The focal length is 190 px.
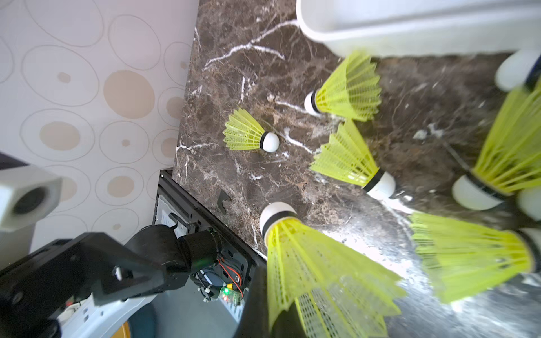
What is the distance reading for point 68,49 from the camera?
374 millimetres

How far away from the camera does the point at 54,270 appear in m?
0.152

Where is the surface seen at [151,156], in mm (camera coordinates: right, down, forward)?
(-336, -32, 539)

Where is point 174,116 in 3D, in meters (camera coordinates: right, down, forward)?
(-0.278, -0.140, 0.552)

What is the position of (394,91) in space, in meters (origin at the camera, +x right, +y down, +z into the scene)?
(0.130, -0.074, 0.196)

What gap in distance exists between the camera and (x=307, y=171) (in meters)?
0.258

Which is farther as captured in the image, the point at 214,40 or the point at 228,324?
the point at 214,40

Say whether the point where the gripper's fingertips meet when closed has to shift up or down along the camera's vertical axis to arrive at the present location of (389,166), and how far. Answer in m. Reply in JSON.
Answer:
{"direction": "up", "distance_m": 0.052}

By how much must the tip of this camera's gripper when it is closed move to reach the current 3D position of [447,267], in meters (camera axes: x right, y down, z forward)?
(0.128, 0.017, 0.041)

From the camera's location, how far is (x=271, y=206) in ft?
0.404

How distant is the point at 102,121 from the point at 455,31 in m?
0.604

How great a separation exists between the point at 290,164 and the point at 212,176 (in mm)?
197

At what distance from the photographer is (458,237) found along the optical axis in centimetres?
14.1

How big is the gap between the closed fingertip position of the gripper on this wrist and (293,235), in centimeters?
2.2

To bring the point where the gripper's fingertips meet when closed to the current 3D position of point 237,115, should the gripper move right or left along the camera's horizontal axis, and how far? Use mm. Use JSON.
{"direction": "left", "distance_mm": 48}

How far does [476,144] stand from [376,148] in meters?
0.074

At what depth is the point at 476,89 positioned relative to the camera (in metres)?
0.159

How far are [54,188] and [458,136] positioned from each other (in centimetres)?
33.1

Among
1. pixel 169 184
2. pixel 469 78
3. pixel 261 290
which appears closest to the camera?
pixel 261 290

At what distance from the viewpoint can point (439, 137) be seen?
17.3cm

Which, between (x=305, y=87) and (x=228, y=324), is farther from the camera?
(x=228, y=324)

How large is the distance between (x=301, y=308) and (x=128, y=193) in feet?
1.961

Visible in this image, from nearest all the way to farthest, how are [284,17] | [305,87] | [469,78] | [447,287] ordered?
[447,287]
[469,78]
[305,87]
[284,17]

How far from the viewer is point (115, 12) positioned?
406mm

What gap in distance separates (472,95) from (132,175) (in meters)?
0.658

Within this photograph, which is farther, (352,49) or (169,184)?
(169,184)

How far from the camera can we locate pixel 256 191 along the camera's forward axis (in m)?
0.316
